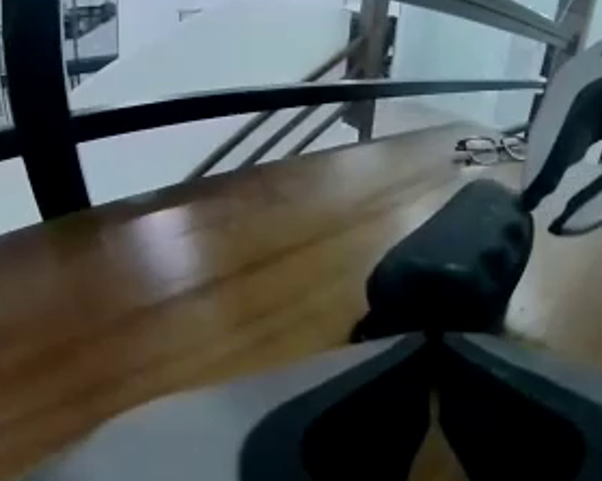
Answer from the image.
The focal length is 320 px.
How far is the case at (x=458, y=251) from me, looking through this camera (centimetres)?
11.6
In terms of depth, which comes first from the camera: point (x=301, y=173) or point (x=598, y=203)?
point (x=598, y=203)
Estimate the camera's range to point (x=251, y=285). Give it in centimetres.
22.3
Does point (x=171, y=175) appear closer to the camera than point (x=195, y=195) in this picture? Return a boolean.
false
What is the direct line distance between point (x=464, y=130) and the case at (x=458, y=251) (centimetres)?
50.9
